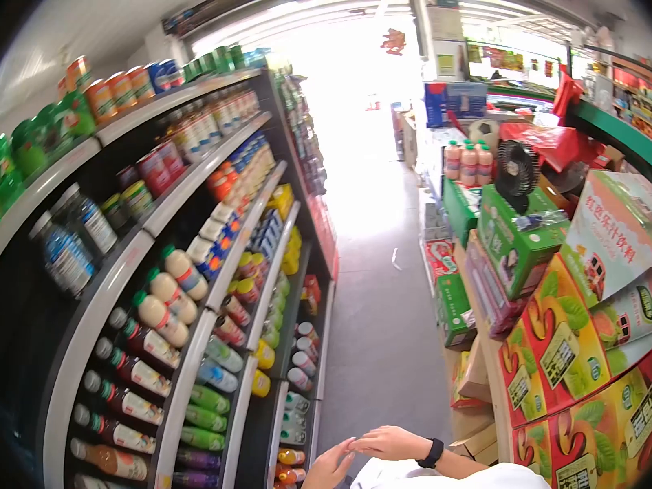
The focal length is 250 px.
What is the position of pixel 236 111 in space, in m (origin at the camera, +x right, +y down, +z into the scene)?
(-0.349, -0.509, 0.817)

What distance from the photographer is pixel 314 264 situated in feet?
5.385

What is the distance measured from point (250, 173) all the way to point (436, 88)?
95.3cm

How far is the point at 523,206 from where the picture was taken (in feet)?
1.542

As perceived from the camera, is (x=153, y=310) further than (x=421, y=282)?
No

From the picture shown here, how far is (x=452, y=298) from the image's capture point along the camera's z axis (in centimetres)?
120.4

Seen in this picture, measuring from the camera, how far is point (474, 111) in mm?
1101

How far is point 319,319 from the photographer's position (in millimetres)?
1529

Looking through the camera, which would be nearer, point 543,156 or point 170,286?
point 170,286

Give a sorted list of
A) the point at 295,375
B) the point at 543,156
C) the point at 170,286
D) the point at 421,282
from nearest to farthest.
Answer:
the point at 170,286
the point at 543,156
the point at 295,375
the point at 421,282

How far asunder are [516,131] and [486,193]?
1.692ft

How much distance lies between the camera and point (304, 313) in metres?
1.485

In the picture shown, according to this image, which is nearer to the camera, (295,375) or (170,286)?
(170,286)

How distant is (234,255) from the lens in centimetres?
74.1

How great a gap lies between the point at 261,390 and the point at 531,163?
1.149 m

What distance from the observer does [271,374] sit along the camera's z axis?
94.8 centimetres

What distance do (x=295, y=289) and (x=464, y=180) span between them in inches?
38.67

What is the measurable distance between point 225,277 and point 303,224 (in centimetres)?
81.0

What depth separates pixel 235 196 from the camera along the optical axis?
2.660ft

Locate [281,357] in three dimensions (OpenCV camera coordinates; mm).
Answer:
(-203, 500, 1018)

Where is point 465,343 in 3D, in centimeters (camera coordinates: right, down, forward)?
(72.1, 51.9, 108.8)

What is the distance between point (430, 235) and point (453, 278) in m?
0.464

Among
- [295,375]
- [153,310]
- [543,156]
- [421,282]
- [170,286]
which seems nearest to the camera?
[153,310]
